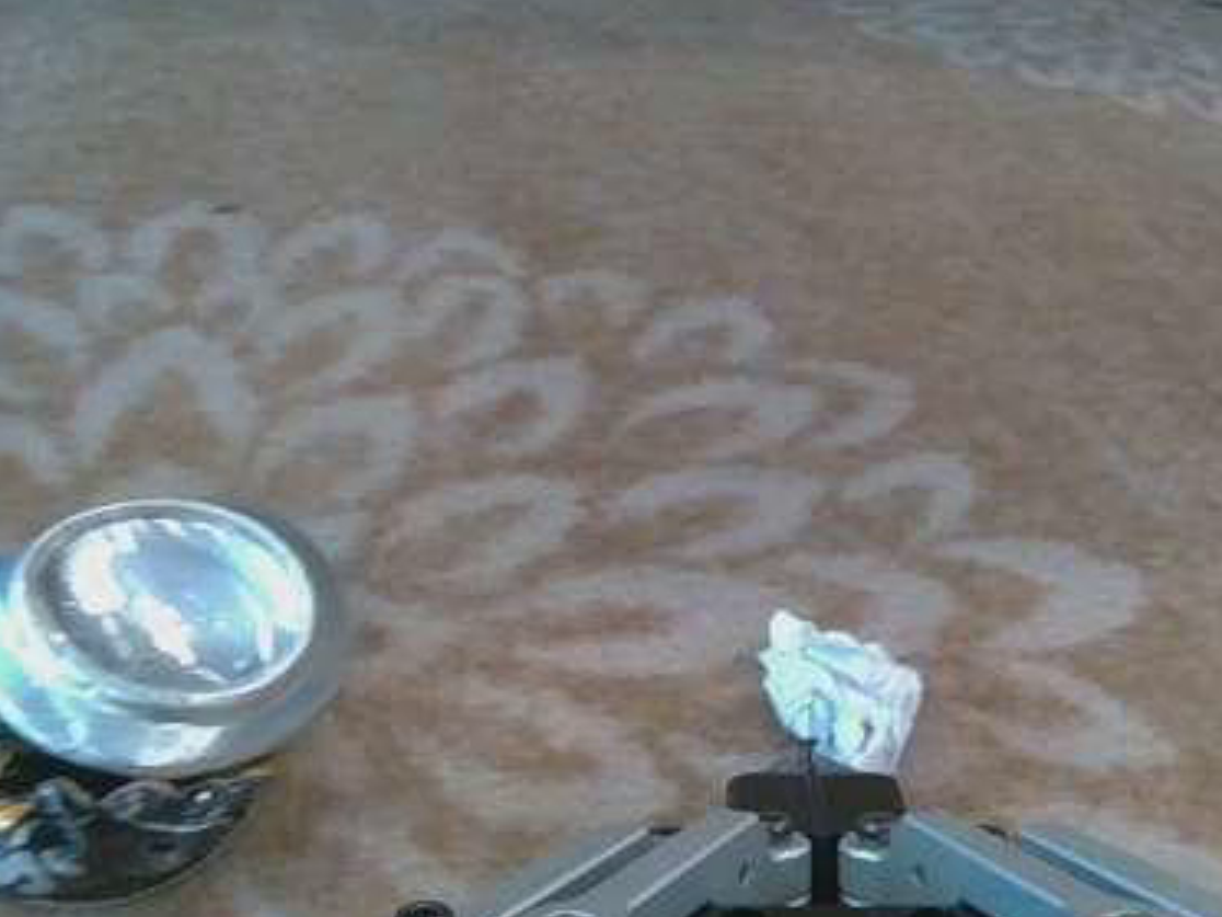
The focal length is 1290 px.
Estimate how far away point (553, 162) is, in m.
0.510
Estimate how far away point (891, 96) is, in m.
0.637
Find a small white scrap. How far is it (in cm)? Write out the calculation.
Pixel: (842, 681)
Edges: (761, 669), (914, 727)
Size in the image = √((914 − 761)² + (727 − 669)²) = 164 px
Actual size ≈ 3.5 cm
Distance from the camera = focal length × actual size / size in the image = 1290 × 3.5 / 164 = 27.5 cm
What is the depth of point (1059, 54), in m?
0.751
